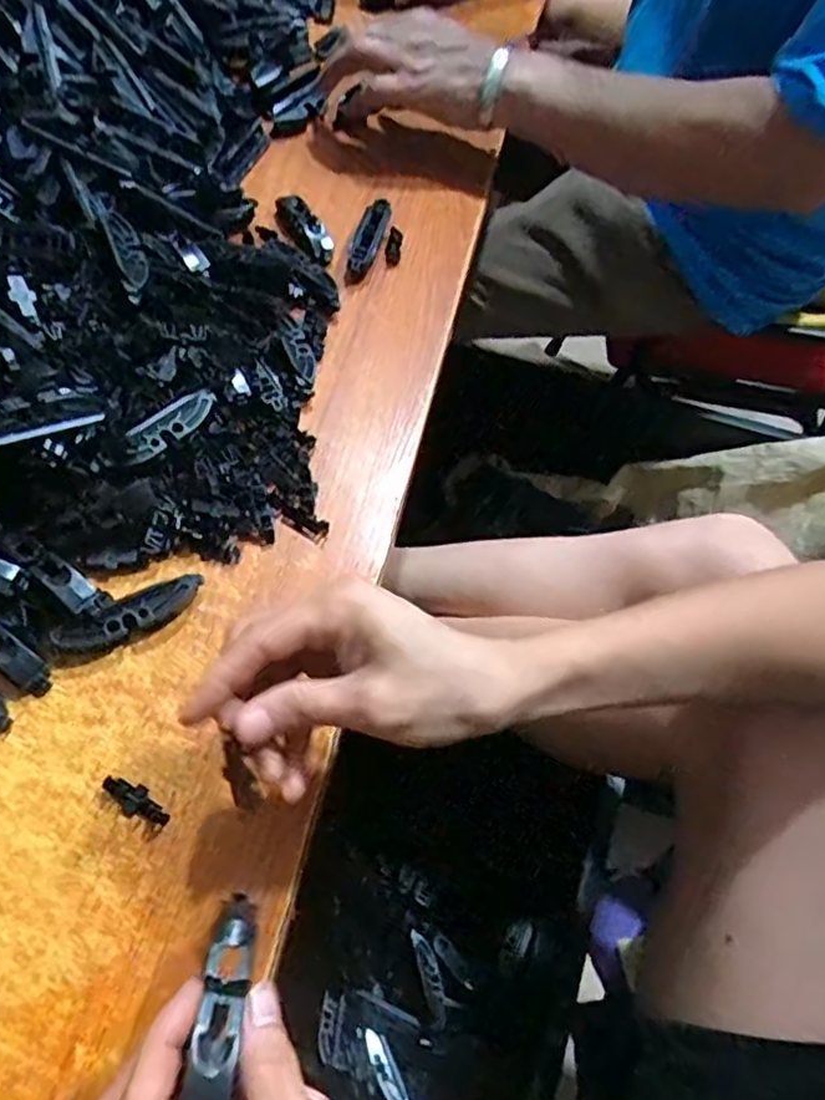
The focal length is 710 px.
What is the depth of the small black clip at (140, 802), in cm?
33.3
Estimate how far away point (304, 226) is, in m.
0.524
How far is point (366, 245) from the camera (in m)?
0.517
